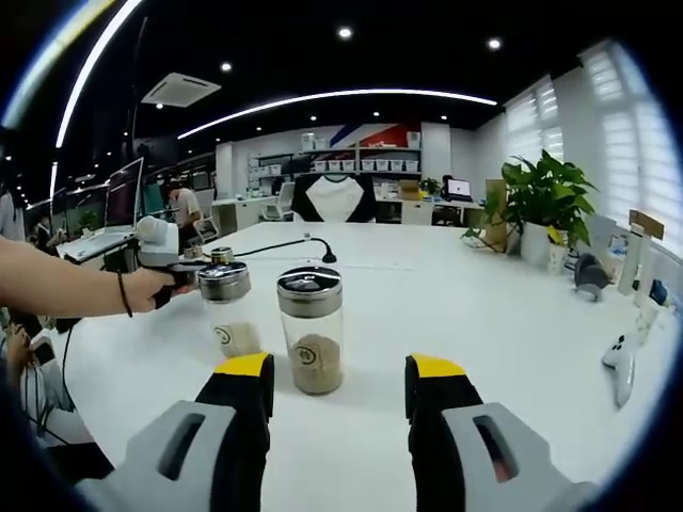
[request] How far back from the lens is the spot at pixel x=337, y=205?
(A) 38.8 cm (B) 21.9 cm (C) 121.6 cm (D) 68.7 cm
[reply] (C)
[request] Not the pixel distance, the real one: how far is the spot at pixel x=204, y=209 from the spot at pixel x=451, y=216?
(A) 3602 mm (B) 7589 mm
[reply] (A)
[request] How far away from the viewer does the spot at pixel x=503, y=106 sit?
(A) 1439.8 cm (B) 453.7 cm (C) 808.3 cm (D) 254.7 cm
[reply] (D)
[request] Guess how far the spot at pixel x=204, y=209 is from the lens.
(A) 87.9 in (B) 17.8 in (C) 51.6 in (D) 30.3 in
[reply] (A)
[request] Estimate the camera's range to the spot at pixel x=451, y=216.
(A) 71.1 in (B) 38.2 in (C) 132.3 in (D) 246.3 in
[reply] (C)
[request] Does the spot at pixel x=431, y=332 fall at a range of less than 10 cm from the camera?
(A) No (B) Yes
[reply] (A)
